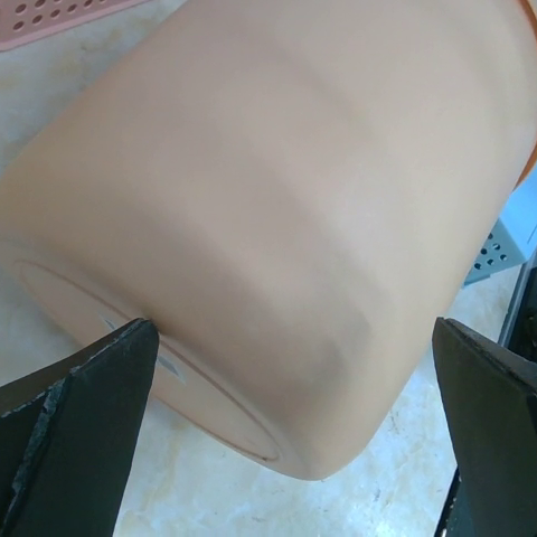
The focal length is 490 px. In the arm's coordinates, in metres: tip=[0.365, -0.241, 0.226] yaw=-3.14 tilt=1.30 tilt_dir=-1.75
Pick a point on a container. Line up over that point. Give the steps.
Container: pixel (254, 198)
Going straight down, the gripper lands at: (293, 331)
Error right in the picture: about -0.017 m
Error up in the picture: about 0.039 m
Picture right, in the arm's axes = (cos(yaw), sin(yaw)) = (cos(-3.14), sin(-3.14)) = (-1.000, -0.002)
Picture up, in the arm's axes = (-sin(yaw), cos(yaw)) = (0.002, -1.000)
Move = error right * picture right + error up * picture up = -0.017 * (-1.000, -0.002) + 0.039 * (0.002, -1.000) = (0.017, -0.039) m
Target = tip + move = (0.365, -0.241) + (0.017, -0.039) = (0.382, -0.280) m
Distance to move = sqrt(0.017^2 + (-0.039)^2) = 0.043 m
Already lined up (within 0.02 m)? 0.043 >= 0.02, so no
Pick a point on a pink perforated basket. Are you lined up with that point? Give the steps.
Pink perforated basket: pixel (0, 22)
Going straight down, the gripper lands at: (293, 331)
Error right in the picture: about -0.117 m
Error up in the picture: about 0.225 m
Picture right, in the arm's axes = (cos(yaw), sin(yaw)) = (cos(-3.14), sin(-3.14)) = (-1.000, -0.002)
Picture up, in the arm's axes = (-sin(yaw), cos(yaw)) = (0.002, -1.000)
Move = error right * picture right + error up * picture up = -0.117 * (-1.000, -0.002) + 0.225 * (0.002, -1.000) = (0.117, -0.225) m
Target = tip + move = (0.365, -0.241) + (0.117, -0.225) = (0.482, -0.466) m
Distance to move = sqrt(0.117^2 + (-0.225)^2) = 0.254 m
Lined up (within 0.02 m)? 0.254 >= 0.02, so no
